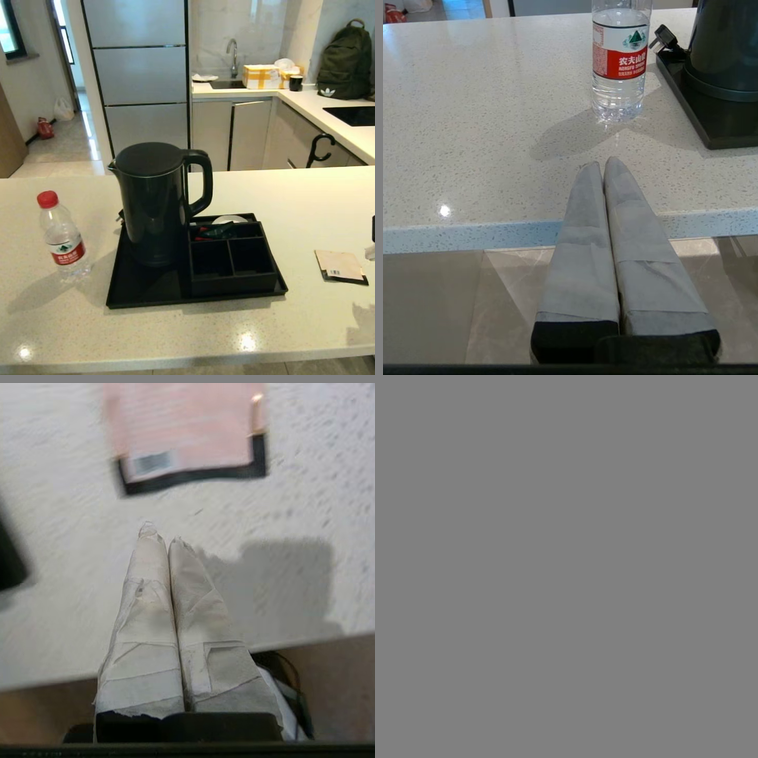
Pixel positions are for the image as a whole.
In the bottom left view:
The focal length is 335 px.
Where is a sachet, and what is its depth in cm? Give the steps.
Location: (186, 440)
Edge pixels: (110, 440), (266, 436)
Size in the image = √((266 - 110)² + (440 - 436)²) = 156 px
Real size ≈ 8.3 cm
Distance from the camera = focal length × real size / size in the image = 335 × 8.3 / 156 = 17.8 cm
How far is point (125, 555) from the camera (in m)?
0.213
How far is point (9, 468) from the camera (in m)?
0.214
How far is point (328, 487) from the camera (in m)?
0.164
